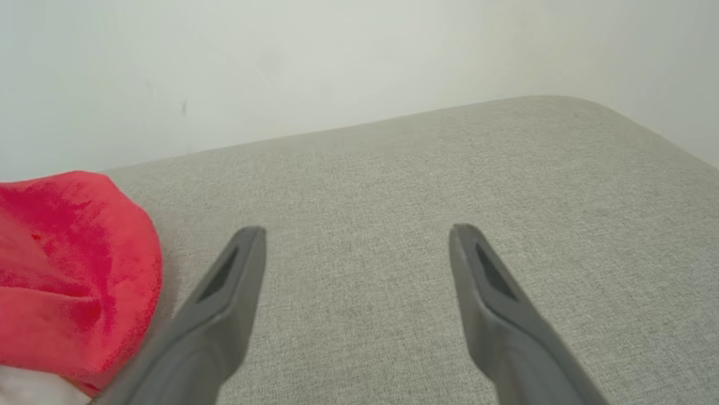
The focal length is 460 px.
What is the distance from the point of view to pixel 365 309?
0.737ft

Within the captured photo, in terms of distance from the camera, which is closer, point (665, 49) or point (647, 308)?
point (647, 308)

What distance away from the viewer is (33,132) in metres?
0.555

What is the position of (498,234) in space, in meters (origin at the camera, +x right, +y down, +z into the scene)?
(0.081, 0.019, 0.263)

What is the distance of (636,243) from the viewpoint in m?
0.246

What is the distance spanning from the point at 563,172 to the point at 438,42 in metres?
0.298

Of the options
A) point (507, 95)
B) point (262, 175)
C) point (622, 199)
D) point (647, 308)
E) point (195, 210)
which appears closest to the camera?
point (647, 308)

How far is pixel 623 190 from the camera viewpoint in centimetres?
29.3

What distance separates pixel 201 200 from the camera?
1.088 ft

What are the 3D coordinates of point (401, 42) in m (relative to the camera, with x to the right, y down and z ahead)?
(0.051, -0.188, 0.554)

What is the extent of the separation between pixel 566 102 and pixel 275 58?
323mm

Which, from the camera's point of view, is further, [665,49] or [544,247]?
[665,49]

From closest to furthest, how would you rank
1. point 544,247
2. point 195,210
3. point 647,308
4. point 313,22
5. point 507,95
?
point 647,308 → point 544,247 → point 195,210 → point 313,22 → point 507,95

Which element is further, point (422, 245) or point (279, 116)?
point (279, 116)

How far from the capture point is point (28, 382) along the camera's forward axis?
17.8 centimetres

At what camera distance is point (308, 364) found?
7.97 inches

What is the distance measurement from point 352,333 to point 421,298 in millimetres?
40

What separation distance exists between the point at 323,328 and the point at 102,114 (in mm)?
470

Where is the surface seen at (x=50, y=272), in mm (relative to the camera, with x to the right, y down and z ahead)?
(-139, 32, 209)

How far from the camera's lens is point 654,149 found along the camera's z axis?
1.119 ft

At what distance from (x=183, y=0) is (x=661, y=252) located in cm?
50.5

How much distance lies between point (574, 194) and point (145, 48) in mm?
474

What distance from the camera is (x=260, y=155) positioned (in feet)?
1.310
